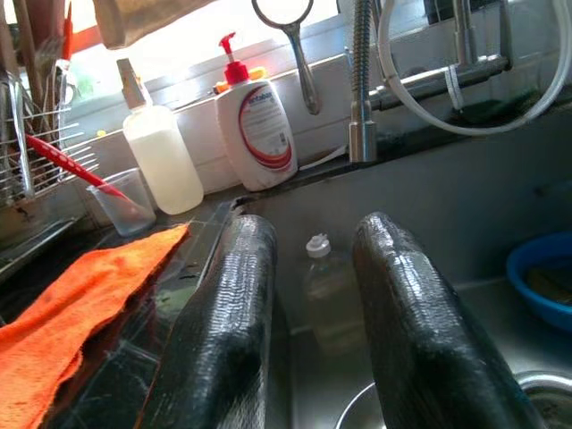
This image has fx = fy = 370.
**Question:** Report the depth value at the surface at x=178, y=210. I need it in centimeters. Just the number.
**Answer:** 50.3

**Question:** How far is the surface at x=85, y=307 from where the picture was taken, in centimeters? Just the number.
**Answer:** 30.0

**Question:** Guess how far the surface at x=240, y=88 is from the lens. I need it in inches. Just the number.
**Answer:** 17.3

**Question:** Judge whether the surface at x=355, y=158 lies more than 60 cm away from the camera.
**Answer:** no

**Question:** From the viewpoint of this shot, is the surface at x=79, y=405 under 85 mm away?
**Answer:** no

